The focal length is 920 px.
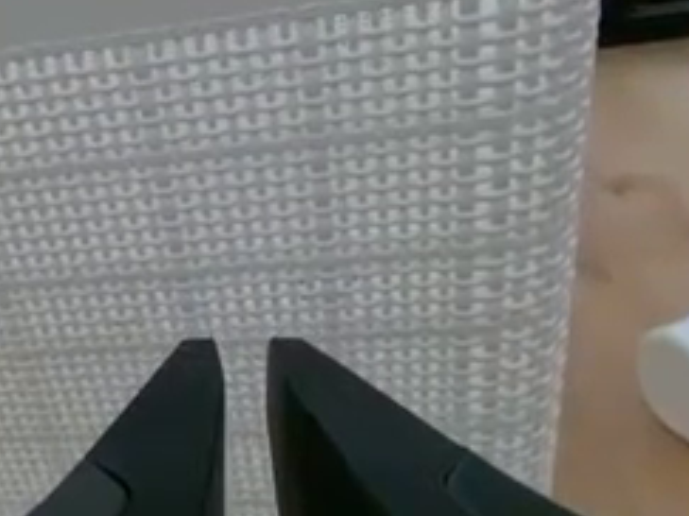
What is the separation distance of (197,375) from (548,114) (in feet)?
0.316

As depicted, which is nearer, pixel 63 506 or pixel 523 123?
pixel 63 506

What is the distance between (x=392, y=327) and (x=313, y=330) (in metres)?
0.016

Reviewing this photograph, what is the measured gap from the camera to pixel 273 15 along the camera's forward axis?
0.154m

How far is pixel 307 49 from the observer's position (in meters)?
0.158

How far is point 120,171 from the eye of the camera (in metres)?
0.171

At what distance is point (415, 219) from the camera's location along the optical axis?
7.04 inches

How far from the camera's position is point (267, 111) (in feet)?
0.540

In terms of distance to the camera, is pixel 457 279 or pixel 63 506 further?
pixel 457 279

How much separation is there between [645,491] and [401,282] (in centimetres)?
17.3

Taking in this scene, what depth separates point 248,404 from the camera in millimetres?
206

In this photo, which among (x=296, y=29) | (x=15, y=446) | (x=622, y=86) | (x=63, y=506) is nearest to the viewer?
(x=63, y=506)

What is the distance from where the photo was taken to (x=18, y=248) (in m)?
0.181

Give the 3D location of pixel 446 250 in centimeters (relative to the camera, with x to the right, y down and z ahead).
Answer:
(1.8, -0.2, 18.3)

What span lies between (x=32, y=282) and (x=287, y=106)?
6.8 centimetres

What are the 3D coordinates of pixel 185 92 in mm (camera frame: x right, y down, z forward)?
(-28, -30, 162)

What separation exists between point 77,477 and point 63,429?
0.492 feet

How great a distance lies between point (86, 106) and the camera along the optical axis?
163 mm

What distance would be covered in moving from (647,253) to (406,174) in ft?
0.993

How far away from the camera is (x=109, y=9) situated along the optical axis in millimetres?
152

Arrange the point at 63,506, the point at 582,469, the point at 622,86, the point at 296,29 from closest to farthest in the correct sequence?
1. the point at 63,506
2. the point at 296,29
3. the point at 582,469
4. the point at 622,86

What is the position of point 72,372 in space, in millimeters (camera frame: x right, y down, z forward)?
(-61, 26, 201)

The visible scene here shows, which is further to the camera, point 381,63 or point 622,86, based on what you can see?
point 622,86
